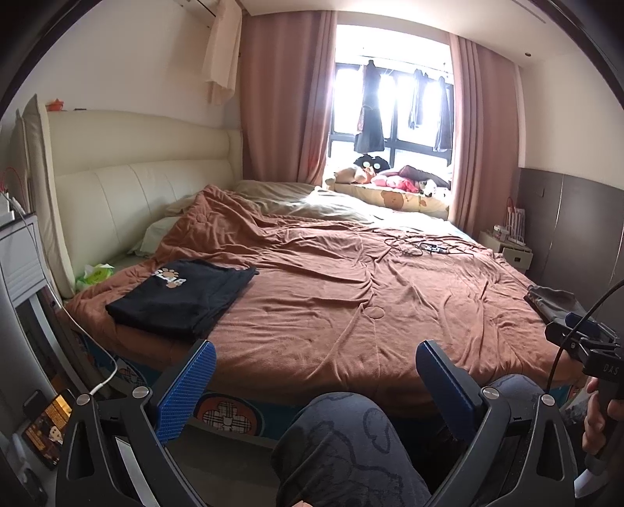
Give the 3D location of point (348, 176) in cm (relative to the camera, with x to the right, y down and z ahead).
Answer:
(29.7, -80.2, 191.8)

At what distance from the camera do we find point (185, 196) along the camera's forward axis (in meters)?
1.158

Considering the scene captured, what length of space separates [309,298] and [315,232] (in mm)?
550

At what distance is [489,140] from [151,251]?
251.2cm

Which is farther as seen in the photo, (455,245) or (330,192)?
(330,192)

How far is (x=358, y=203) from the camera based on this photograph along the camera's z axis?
1567mm

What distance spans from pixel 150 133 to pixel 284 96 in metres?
1.180

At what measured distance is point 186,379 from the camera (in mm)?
79

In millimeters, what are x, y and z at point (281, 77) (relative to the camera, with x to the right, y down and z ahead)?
(-262, -1587, 1481)

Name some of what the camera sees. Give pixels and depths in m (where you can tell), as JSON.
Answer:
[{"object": "bedside cabinet", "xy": [20, 265]}, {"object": "brown bedspread", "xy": [351, 281], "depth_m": 0.735}]

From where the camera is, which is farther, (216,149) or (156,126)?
(216,149)

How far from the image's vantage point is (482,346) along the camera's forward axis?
43.2cm

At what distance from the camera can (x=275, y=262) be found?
0.825 metres

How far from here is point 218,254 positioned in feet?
2.761

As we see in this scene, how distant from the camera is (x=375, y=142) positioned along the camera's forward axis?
198.3cm

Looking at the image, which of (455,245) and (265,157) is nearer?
(455,245)

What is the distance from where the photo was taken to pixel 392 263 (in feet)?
2.911

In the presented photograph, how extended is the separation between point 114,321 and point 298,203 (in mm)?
1188
